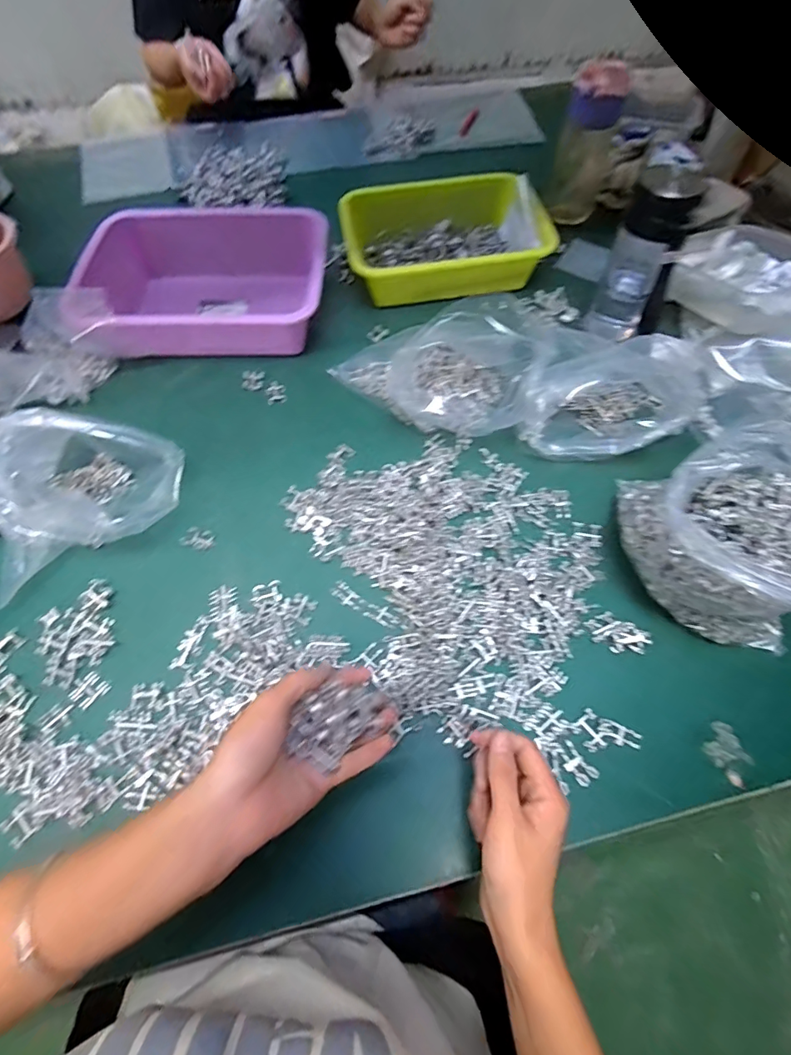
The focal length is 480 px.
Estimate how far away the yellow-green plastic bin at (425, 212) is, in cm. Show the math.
Opposite edges: (346, 254), (556, 227)
Physical size ≈ 29.0 cm
Apparent size = √((556 - 346)² + (254 - 227)²) = 212 px
Depth = focal length × physical size / apparent size = 480 × 29.0 / 212 = 65.7 cm
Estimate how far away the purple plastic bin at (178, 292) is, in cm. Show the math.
Opposite edges: (66, 284), (323, 282)
Physical size ≈ 33.4 cm
Apparent size = √((323 - 66)² + (284 - 282)²) = 257 px
Depth = focal length × physical size / apparent size = 480 × 33.4 / 257 = 62.4 cm
